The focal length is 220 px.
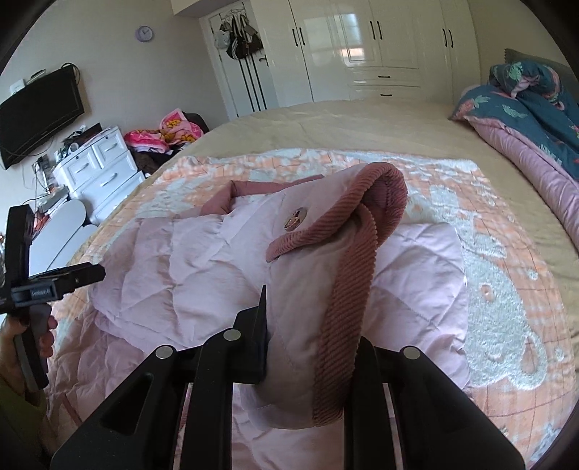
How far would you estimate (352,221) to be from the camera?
9.0 cm

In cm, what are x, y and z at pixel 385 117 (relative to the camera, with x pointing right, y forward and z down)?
(42.6, 79.6, -52.2)

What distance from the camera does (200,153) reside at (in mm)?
848

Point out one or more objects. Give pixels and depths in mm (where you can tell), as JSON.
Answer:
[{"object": "wall TV", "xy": [40, 109]}, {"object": "beige bedsheet", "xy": [344, 127], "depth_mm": 742}, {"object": "blue floral duvet", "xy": [532, 109]}]

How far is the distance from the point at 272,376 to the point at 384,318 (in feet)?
0.412

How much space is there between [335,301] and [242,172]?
51.9 cm

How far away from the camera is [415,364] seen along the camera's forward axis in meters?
0.057

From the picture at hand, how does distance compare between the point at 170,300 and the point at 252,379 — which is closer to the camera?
the point at 252,379

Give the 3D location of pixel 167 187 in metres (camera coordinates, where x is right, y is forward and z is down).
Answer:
(-0.377, 0.609, -0.156)

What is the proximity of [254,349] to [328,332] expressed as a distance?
0.086ft

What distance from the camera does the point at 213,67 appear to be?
7.943 ft

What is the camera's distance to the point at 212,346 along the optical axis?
68 mm

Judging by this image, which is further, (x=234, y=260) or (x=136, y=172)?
(x=136, y=172)

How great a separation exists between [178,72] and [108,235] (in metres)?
2.536

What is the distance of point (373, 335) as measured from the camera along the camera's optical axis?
152 mm

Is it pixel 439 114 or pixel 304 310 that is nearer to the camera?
pixel 304 310

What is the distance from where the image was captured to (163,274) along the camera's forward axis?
20.9 centimetres

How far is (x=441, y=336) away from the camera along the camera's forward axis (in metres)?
0.135
